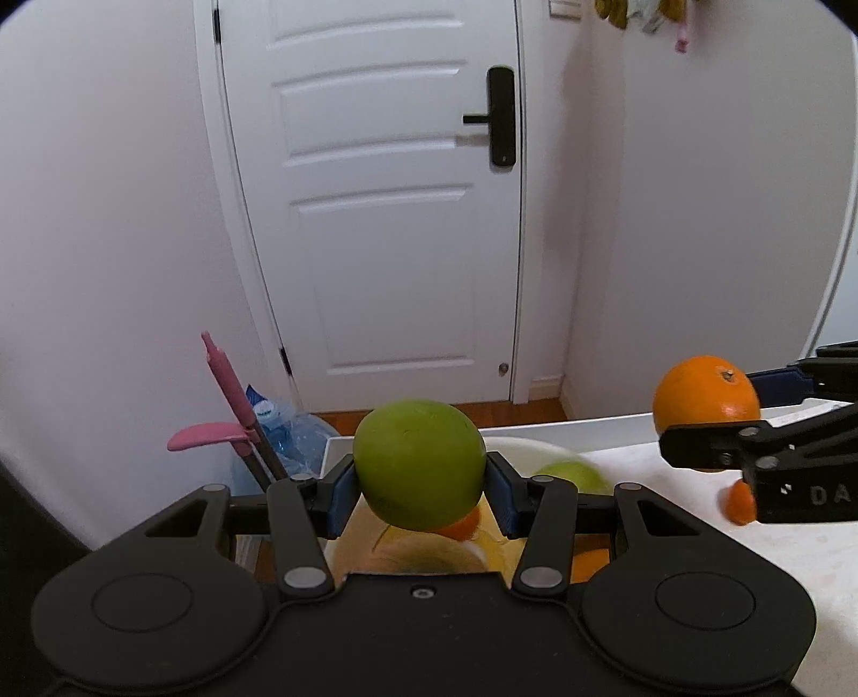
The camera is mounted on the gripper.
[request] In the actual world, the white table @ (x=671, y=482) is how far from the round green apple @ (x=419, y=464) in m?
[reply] 0.246
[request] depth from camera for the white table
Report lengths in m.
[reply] 0.263
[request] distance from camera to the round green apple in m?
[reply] 0.126
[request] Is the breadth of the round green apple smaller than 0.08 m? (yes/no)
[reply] yes
